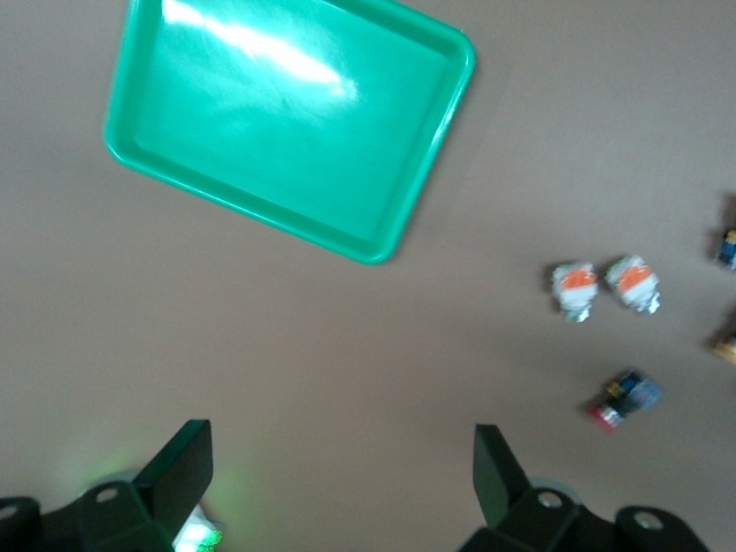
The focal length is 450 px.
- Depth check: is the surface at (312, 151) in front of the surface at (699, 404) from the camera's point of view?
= yes
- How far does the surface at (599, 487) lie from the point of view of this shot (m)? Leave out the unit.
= 0.614
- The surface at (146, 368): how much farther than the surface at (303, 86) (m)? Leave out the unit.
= 0.118
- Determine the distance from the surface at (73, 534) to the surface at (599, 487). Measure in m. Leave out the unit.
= 0.682
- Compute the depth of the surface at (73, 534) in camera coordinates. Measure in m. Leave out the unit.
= 0.098
